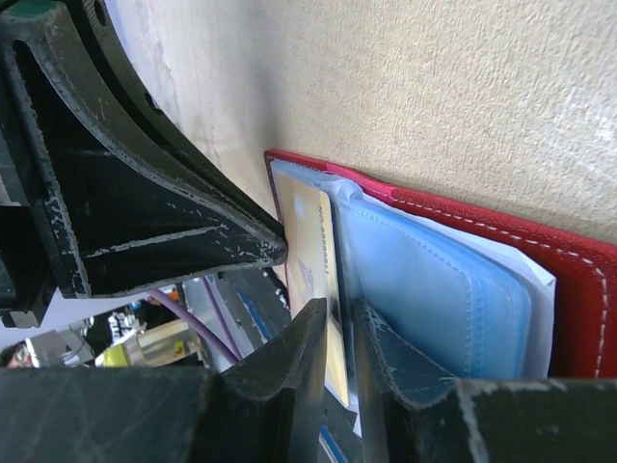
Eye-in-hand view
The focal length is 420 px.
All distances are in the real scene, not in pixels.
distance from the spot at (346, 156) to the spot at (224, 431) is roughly 105 mm
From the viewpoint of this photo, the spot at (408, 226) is 104 mm away.
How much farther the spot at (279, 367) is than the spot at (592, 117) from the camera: 22 mm.
